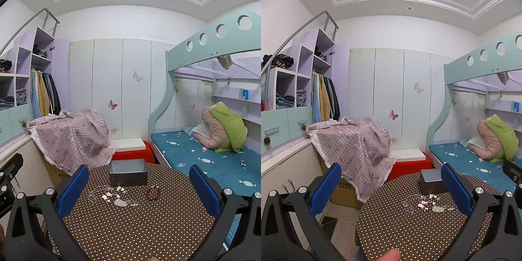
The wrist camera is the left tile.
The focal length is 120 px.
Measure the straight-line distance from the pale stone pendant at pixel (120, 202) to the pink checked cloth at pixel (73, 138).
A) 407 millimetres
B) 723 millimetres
B
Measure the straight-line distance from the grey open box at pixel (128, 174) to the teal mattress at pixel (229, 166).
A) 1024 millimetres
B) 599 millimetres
A
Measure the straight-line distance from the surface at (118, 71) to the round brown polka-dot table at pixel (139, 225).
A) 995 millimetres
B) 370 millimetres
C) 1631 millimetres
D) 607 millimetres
C
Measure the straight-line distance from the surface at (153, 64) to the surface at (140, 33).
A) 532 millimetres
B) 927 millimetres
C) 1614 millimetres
A
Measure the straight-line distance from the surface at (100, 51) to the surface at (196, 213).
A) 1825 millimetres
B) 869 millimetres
A
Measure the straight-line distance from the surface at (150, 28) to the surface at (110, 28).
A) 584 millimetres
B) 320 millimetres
A
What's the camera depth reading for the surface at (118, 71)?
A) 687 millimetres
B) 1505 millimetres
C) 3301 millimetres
B
